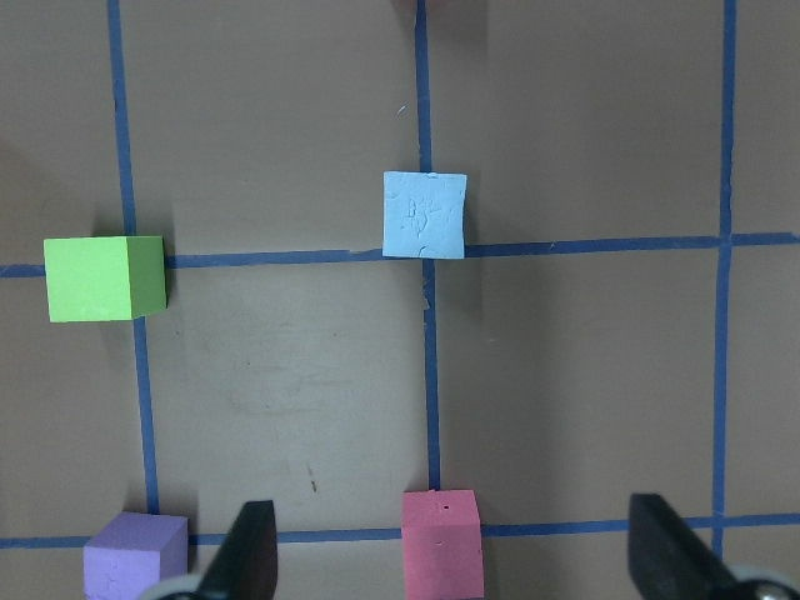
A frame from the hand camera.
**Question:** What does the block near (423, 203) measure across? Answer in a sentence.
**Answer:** To fit around the block near (423, 203), the fingers should spread 5.5cm.

